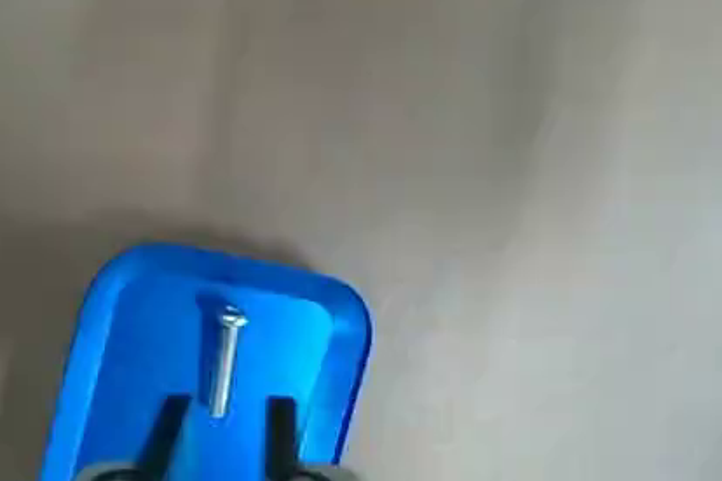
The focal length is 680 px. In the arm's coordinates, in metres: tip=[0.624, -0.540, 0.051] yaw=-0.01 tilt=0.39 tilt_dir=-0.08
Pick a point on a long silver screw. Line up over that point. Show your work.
Long silver screw: at (222, 356)
Spot straight below the gripper: (195, 381)
Gap right in the image: about 0.007 m
Gap up in the image: about 0.007 m
Image right, in the arm's axes = (cos(yaw), sin(yaw)) = (cos(-0.01), sin(-0.01)) = (1.000, -0.010)
Image up, in the arm's axes = (-sin(yaw), cos(yaw)) = (0.010, 1.000)
Move = gap right * image right + gap up * image up = 0.007 * (1.000, -0.010) + 0.007 * (0.010, 1.000) = (0.007, 0.007) m
Target = tip + move = (0.624, -0.540) + (0.007, 0.007) = (0.631, -0.533) m
Length of the move = sqrt(0.007^2 + 0.007^2) = 0.010 m
Already lined up (within 0.02 m)? 0.010 < 0.02, so yes
